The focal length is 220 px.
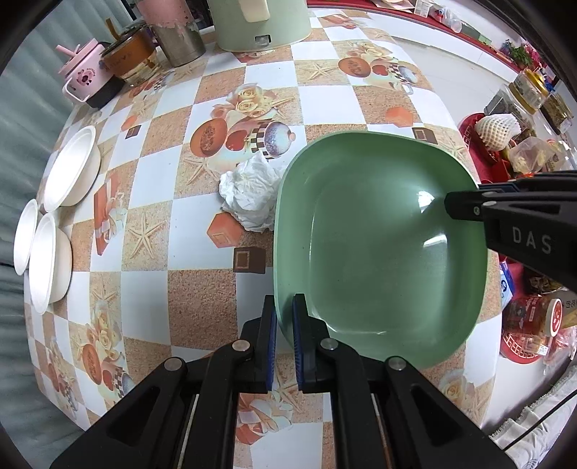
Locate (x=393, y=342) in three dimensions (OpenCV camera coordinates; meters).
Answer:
(0.071, 0.062, 0.120)

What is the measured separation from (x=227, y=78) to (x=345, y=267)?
267 mm

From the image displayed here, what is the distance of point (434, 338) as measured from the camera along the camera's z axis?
0.382ft

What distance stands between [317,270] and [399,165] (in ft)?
0.281

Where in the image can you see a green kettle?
(260, 21)

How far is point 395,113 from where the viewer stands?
178mm

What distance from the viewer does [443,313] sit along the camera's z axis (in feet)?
0.391

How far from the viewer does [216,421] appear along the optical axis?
0.135ft

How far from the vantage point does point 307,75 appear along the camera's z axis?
205 mm

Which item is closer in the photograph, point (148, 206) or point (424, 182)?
point (424, 182)

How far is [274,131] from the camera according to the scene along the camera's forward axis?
0.190 metres

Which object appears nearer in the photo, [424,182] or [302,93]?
[424,182]

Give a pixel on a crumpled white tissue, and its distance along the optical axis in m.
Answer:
(250,194), 0.158 m

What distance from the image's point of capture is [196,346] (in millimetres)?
158

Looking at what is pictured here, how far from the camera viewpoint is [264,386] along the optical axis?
63 millimetres

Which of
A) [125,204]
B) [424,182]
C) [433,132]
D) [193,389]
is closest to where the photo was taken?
[193,389]

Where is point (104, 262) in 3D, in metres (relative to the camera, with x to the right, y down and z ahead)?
(-0.195, 0.018, 0.183)

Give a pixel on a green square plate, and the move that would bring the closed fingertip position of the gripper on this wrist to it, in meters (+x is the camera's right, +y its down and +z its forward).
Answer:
(379, 248), offset (0.059, -0.033, -0.003)

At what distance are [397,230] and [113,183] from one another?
29.6cm

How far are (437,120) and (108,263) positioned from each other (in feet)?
1.273
